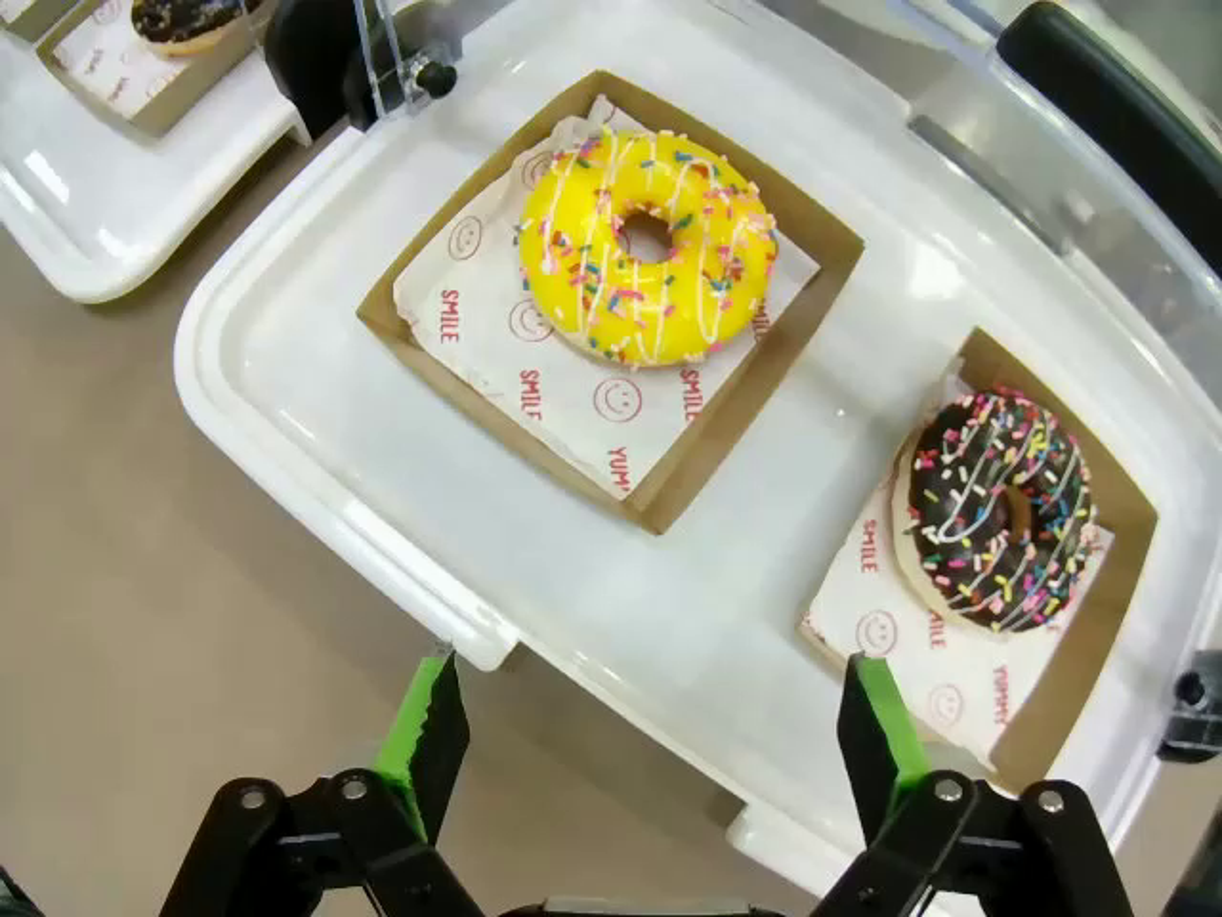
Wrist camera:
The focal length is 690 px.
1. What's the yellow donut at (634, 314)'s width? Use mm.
91 millimeters
